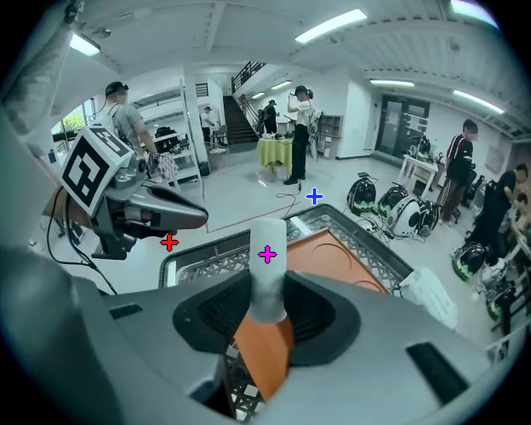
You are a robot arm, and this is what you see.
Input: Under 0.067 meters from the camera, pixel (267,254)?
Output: no
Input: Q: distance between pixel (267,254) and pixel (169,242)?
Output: approx 1.62 meters
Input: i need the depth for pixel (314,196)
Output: It's 1.79 meters away.
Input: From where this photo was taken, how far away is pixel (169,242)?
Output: Somewhere near 1.25 meters.
